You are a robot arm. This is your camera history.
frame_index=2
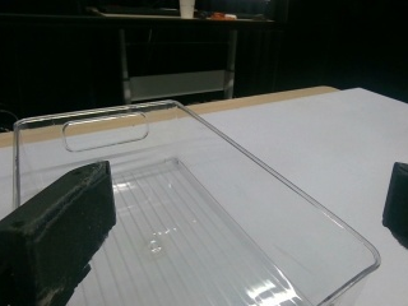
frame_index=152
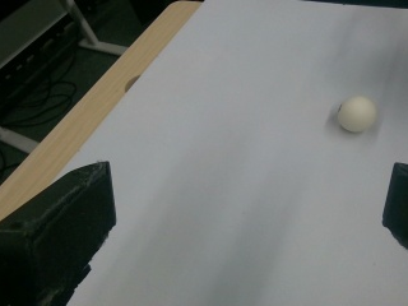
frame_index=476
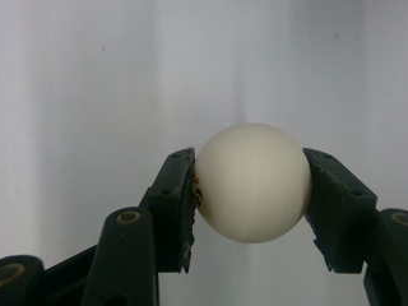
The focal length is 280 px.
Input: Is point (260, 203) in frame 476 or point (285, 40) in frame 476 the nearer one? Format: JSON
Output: {"estimate": "point (260, 203) in frame 476"}
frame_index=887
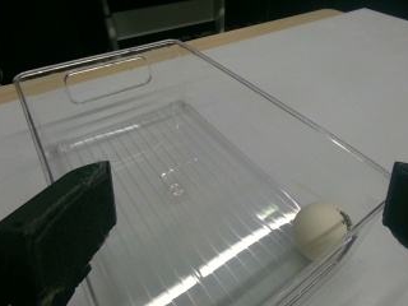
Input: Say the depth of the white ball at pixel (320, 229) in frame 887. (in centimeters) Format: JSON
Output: {"estimate_cm": 16.9}
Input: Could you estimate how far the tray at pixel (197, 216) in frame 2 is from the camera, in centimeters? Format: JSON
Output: {"estimate_cm": 27.1}
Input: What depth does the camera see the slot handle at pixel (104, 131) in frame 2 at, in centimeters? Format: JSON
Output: {"estimate_cm": 41.8}
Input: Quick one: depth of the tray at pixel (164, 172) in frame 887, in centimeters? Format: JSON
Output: {"estimate_cm": 26.3}
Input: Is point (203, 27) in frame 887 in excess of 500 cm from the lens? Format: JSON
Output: {"estimate": false}
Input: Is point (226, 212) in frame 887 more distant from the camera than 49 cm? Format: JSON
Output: {"estimate": false}
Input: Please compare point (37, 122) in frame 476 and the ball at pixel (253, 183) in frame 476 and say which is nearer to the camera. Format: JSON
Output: {"estimate": "ball at pixel (253, 183) in frame 476"}
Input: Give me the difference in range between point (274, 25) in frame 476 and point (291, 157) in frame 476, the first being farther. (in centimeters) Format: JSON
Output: {"estimate_cm": 8.4}
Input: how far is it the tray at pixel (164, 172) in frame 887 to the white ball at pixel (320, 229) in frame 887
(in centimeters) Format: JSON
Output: {"estimate_cm": 14.8}
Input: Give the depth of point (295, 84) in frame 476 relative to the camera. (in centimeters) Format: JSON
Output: {"estimate_cm": 15.8}
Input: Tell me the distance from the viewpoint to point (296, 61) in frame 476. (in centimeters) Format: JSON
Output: {"estimate_cm": 15.8}
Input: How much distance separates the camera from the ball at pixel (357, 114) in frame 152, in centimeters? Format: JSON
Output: {"estimate_cm": 28.3}
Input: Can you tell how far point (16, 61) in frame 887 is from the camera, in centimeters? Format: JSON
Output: {"estimate_cm": 133.7}
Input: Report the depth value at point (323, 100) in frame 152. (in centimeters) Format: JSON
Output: {"estimate_cm": 34.5}
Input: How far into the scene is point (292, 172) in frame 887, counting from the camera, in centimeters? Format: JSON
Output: {"estimate_cm": 26.0}
